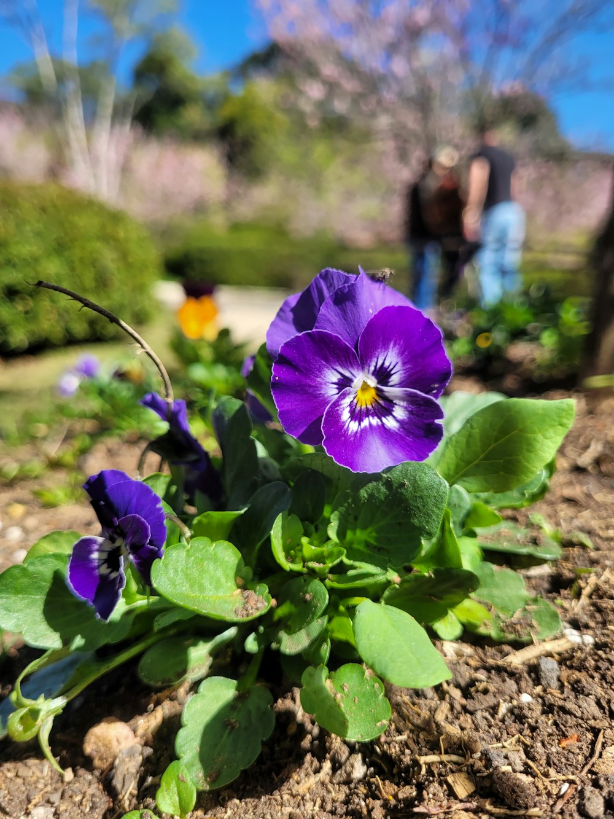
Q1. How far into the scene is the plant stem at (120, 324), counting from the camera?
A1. 25 centimeters

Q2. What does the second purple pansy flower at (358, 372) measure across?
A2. 5 centimeters

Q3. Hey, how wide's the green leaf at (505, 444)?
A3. 3 centimeters

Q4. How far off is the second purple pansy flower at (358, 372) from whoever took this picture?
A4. 25 centimeters

